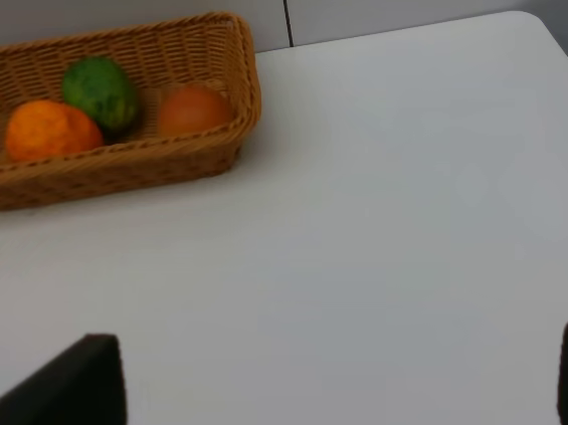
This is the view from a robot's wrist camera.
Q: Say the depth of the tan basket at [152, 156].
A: 0.480 m
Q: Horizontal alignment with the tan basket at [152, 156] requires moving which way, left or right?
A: left
